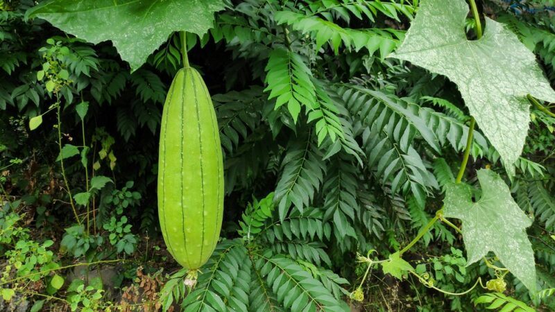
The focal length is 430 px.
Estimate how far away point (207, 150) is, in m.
0.602
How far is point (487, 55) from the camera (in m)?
0.478
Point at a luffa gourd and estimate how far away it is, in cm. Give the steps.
Pixel: (191, 169)
Endpoints: (184, 38), (193, 269)
Span in pixels = sqrt((193 - 184)^2 + (269 - 38)^2) = 231 px
Physical span: about 32.3 cm
Distance from the camera = focal length * physical span / span in pixels = 430 * 32.3 / 231 = 60.1 cm
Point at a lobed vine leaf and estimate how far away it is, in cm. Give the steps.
Pixel: (492, 224)
Endpoints: (463, 184), (534, 291)
Span in pixels = sqrt((534 - 463)^2 + (291 - 184)^2) = 128 px
Physical span: about 16.7 cm
Distance from the camera = focal length * physical span / span in pixels = 430 * 16.7 / 128 = 56.1 cm
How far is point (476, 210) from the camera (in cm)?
58.1
